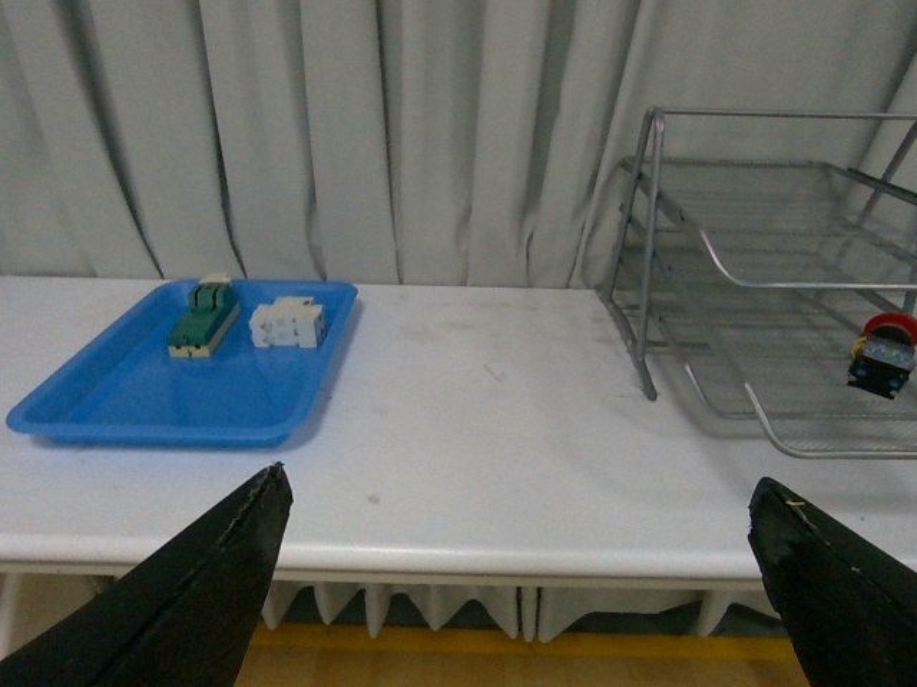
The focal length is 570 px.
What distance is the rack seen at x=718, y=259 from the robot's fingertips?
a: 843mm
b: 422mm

b

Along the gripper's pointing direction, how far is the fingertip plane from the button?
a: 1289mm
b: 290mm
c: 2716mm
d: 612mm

b

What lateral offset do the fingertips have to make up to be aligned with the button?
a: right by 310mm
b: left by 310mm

a

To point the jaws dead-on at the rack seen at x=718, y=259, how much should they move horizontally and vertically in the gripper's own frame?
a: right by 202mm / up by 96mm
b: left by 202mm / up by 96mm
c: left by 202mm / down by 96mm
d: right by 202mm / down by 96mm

d

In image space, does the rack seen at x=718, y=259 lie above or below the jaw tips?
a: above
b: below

a

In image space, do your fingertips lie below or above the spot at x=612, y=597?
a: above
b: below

a

